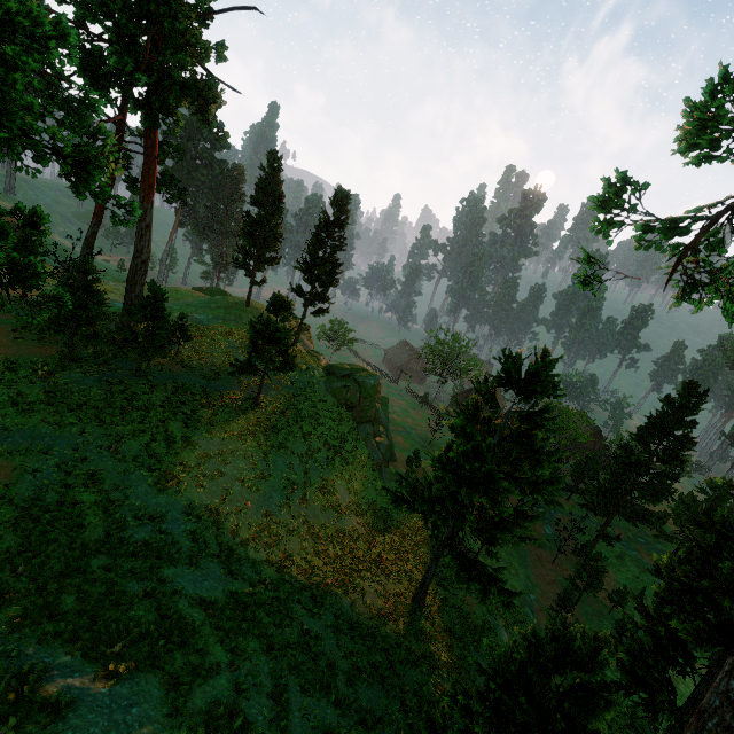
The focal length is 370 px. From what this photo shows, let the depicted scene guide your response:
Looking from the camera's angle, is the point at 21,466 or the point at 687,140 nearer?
the point at 687,140

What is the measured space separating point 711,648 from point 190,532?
2226 cm

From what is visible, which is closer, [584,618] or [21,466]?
[21,466]

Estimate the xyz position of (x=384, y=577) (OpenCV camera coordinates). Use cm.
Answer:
(112, 1324, 2309)

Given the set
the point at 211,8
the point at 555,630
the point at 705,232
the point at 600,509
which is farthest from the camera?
the point at 600,509

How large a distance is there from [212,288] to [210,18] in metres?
44.6

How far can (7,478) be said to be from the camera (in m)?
15.3

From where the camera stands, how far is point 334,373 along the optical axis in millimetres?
35781

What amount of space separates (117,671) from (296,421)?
1982 cm

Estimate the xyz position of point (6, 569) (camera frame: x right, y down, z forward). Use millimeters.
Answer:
(-12339, 6925, 12555)

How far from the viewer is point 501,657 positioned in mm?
10211

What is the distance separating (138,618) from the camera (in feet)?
38.3

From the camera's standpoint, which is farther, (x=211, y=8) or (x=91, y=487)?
(x=211, y=8)

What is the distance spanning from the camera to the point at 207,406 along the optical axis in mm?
24531

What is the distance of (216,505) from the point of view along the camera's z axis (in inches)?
765

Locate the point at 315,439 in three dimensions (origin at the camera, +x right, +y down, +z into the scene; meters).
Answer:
(-4.12, 5.88, 29.64)

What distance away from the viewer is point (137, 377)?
76.9 feet

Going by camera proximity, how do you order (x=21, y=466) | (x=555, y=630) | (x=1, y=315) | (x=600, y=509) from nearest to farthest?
(x=555, y=630)
(x=21, y=466)
(x=1, y=315)
(x=600, y=509)

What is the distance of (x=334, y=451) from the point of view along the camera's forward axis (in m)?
30.8

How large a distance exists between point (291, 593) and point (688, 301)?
22.9 metres

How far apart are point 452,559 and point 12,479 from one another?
21.0m

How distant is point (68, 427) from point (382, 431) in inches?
1112

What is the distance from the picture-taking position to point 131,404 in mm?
21094
